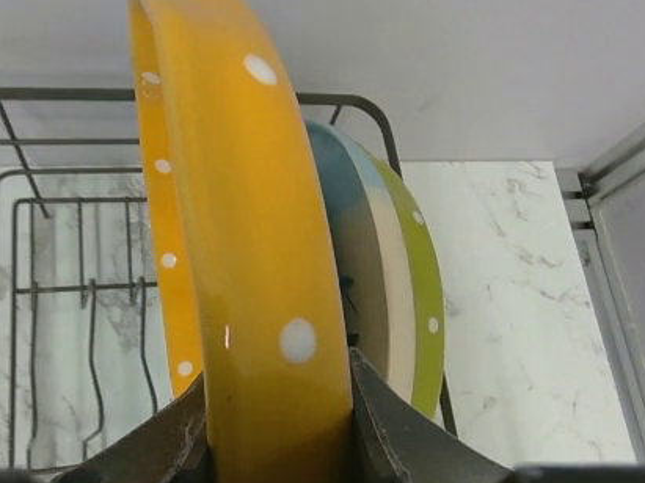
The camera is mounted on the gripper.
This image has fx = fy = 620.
Prompt: How far away does point (203,403) sit from the point where this was shot in millimeters?
Response: 102mm.

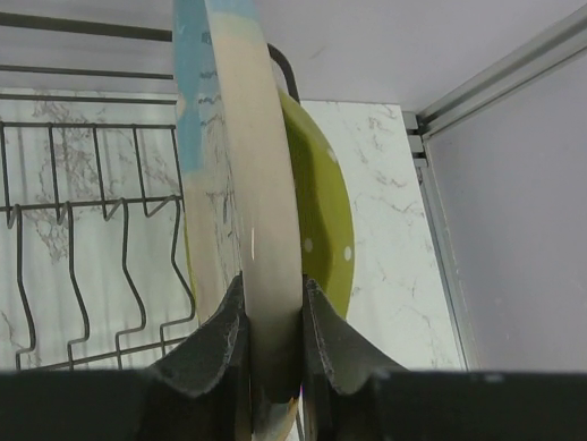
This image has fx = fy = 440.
Prompt: How far away does point (475,324) sit from the point where this was shot in millimeters?
Response: 536mm.

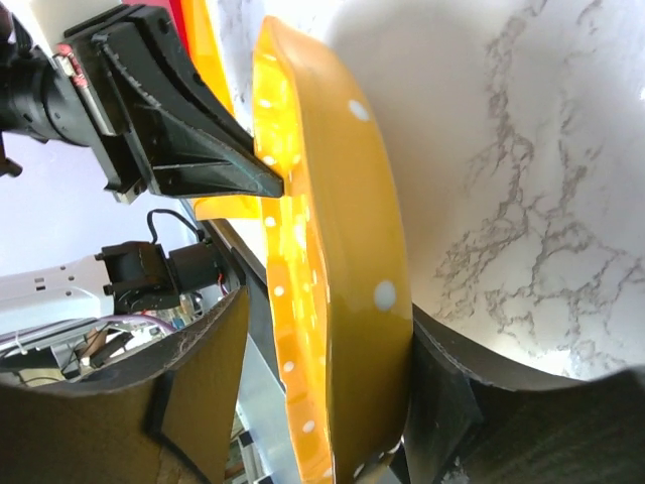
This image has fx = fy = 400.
Prompt: How far away does point (623,140) sit from the point where this was shot in millimeters?
Response: 95mm.

